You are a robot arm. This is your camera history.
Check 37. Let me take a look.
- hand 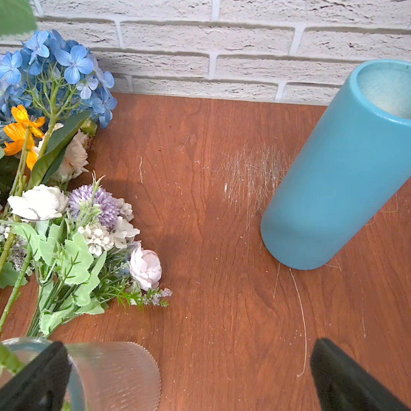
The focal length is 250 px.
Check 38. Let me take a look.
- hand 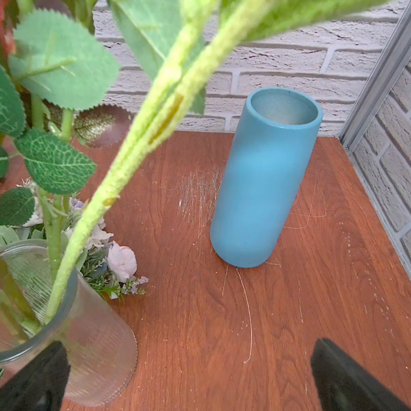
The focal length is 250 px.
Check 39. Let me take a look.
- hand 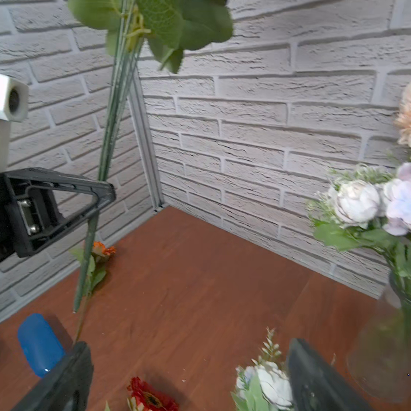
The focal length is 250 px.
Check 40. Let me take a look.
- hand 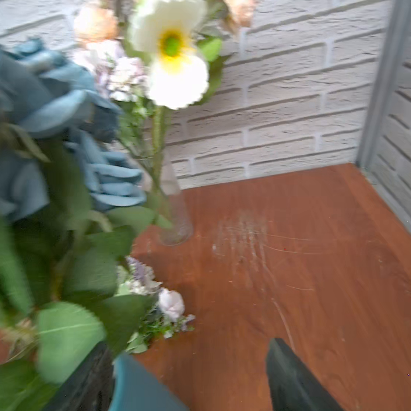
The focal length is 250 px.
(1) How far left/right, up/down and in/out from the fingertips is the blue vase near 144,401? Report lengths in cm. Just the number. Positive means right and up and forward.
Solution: -3.2, -12.1, +4.8
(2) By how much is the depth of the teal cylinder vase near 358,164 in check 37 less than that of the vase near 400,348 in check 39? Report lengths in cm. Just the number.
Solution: 14.6
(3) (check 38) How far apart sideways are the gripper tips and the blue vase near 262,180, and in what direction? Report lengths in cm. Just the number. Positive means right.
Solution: +7.7
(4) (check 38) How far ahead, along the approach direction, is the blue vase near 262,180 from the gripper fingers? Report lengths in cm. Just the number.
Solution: 17.4
